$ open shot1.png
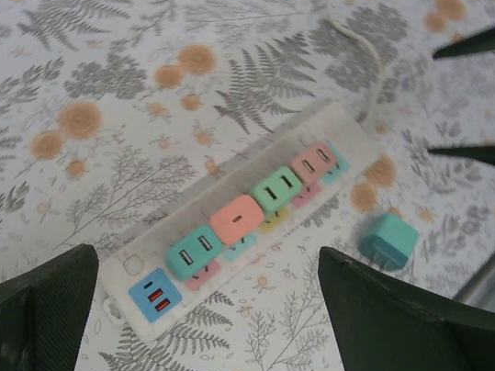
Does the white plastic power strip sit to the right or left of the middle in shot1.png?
Right

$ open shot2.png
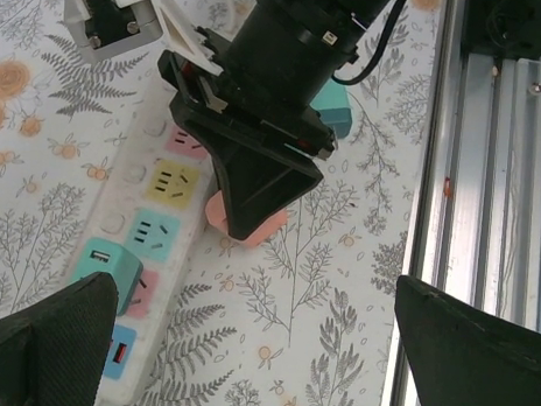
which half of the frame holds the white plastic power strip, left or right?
Left

